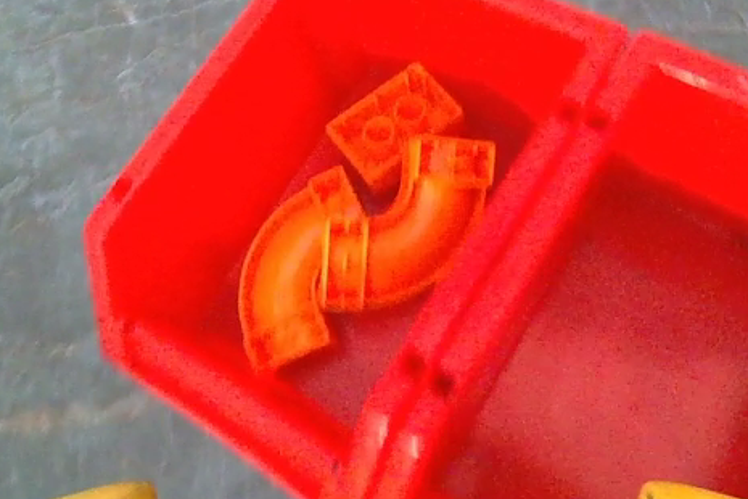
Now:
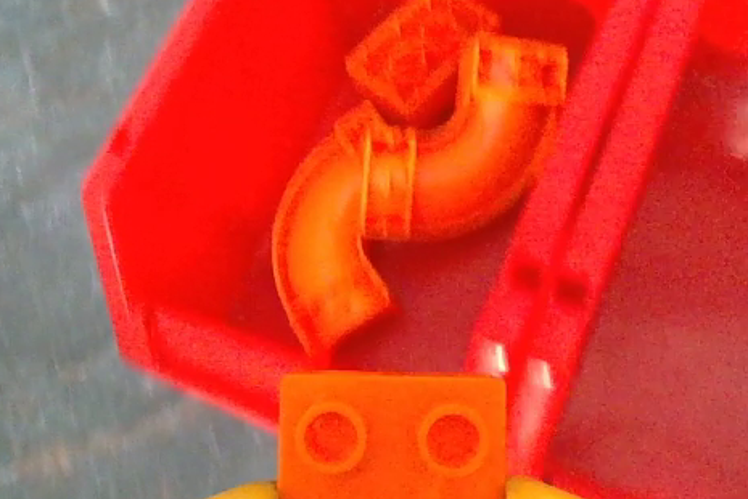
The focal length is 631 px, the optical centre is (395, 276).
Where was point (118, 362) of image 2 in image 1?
[99, 350]
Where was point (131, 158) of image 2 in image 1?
[129, 202]
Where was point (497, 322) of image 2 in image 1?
[384, 397]
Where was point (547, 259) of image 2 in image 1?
[430, 353]
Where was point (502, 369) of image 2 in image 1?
[384, 435]
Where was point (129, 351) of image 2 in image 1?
[107, 350]
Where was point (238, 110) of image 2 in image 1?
[226, 163]
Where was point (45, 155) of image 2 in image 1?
[61, 150]
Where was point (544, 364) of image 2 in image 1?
[415, 438]
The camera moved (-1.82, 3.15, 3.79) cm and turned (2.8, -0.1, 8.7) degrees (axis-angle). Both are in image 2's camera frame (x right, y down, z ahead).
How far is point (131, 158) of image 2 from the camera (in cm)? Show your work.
In image 1: (129, 202)
Lens distortion: small
With the camera's turn undone = (129, 202) rotated by (-2.8, 0.1, -8.7) degrees = (125, 274)
Shift in y = 274 − 158 = 116 px
Pixels from centre = 274 − 276 = -2 px
Depth = (focal length × move down − pixels from centre × move ahead) ÷ shift = (631 × 3.15 − (-2) × 3.79) ÷ 116 = (1987.65 − (-7.58)) ÷ 116 = 1995.23 ÷ 116 = 17.2 cm
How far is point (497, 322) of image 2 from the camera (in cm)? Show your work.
In image 1: (384, 397)
Lens distortion: small
With the camera's turn undone = (384, 397) rotated by (-2.8, 0.1, -8.7) degrees = (406, 429)
Shift in y = 429 − 322 = 107 px
Pixels from centre = 429 − 276 = 153 px
Depth = (focal length × move down − pixels from centre × move ahead) ÷ shift = (631 × 3.15 − 153 × 3.79) ÷ 107 = (1987.65 − 579.87) ÷ 107 = 1407.78 ÷ 107 = 13.2 cm
